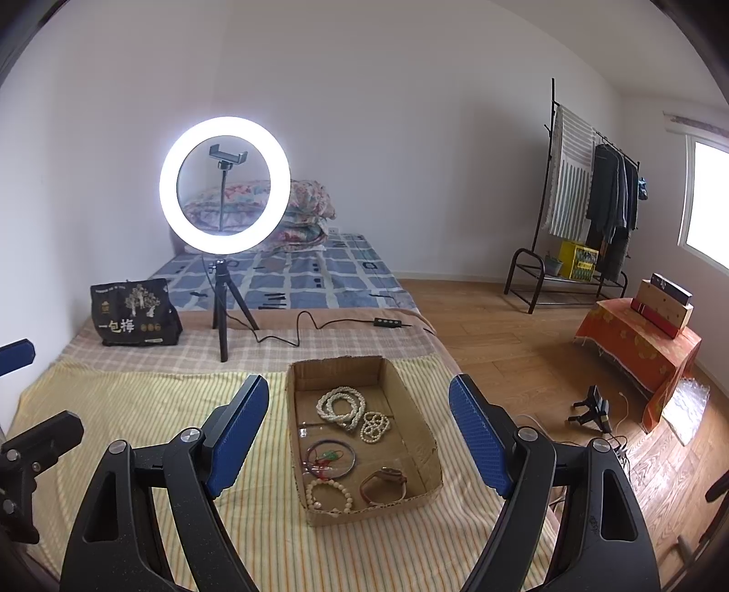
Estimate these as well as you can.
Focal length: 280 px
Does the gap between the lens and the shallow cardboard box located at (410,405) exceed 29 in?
No

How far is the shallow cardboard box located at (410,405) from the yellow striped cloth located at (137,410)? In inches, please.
18.0

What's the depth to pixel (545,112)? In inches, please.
57.4

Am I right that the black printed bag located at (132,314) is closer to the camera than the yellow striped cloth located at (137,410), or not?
No

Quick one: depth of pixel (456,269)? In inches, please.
77.9

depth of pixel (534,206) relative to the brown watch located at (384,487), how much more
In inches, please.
59.4

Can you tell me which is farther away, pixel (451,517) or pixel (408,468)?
pixel (408,468)

